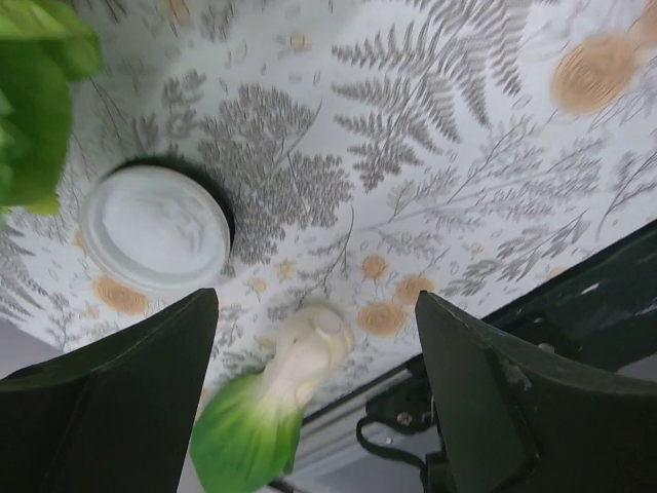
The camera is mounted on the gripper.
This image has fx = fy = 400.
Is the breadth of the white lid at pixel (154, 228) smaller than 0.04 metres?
No
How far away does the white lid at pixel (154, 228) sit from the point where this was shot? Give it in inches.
About 10.3 inches
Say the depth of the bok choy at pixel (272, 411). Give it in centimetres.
About 32.7 centimetres
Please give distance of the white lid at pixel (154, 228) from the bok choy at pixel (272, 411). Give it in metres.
About 0.174 metres
